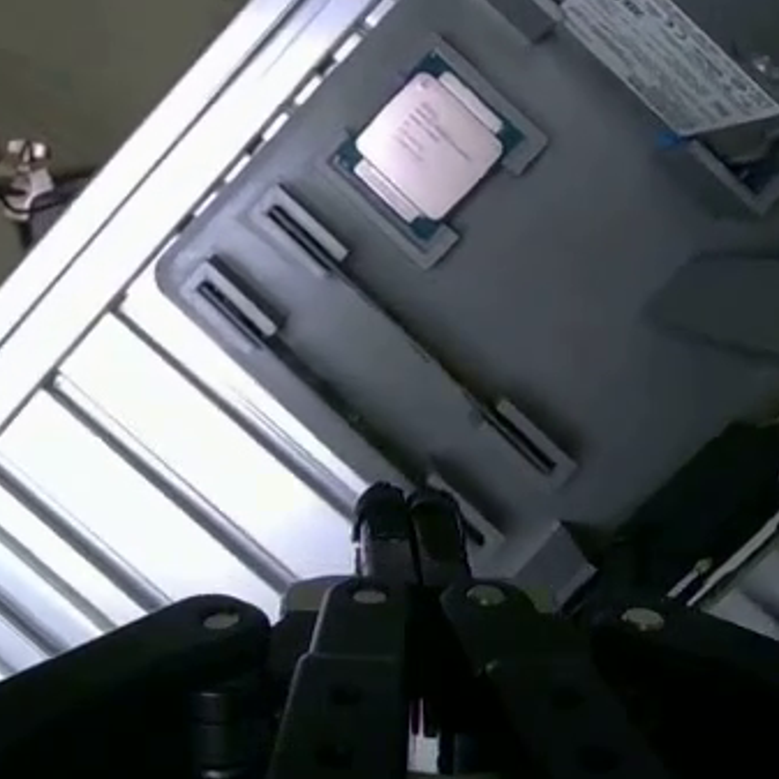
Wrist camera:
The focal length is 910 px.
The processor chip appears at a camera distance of 32.2 cm.
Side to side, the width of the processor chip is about 4.9 cm.
